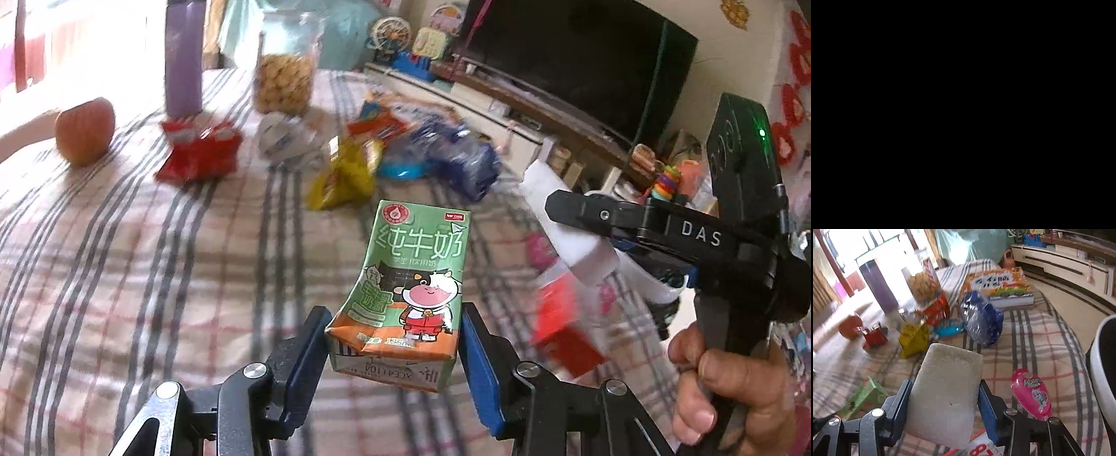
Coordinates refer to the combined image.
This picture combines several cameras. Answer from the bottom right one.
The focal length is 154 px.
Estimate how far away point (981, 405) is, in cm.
9.9
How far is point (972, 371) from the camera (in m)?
0.116
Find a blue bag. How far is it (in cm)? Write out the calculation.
Location: (980, 321)
Edges: (967, 333), (992, 305)
Apparent span = sqrt((992 - 967)^2 + (333 - 305)^2) = 38 px
Actual span: about 5.1 cm
Depth = focal length * actual span / apparent span = 154 * 5.1 / 38 = 20.7 cm
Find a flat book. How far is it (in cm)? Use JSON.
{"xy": [999, 288], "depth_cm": 30.0}
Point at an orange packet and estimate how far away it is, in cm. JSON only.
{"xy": [936, 308], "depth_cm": 27.5}
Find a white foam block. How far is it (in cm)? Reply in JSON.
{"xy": [944, 392], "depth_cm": 10.6}
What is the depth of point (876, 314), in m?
0.545
